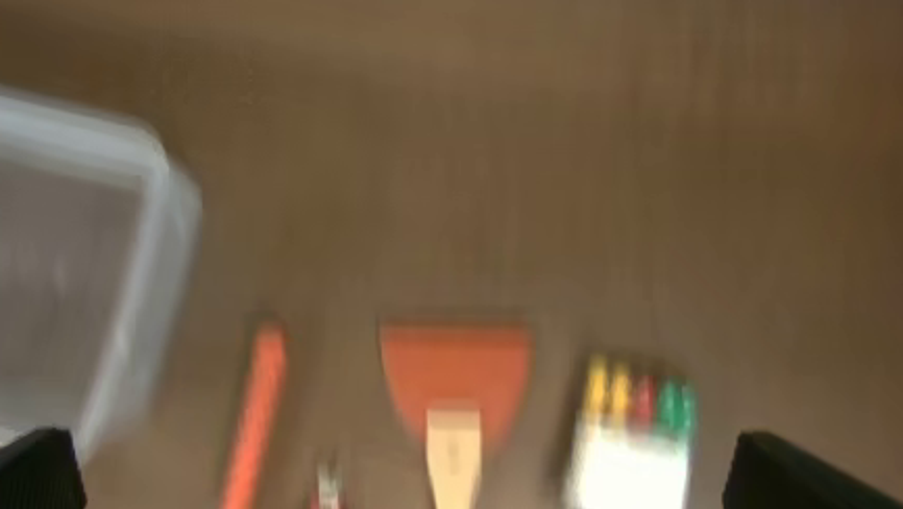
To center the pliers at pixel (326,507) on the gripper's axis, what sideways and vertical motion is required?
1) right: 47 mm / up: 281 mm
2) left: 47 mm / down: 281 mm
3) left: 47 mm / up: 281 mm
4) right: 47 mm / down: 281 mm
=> 2) left: 47 mm / down: 281 mm
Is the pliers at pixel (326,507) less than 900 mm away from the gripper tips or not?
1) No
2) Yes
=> 2) Yes
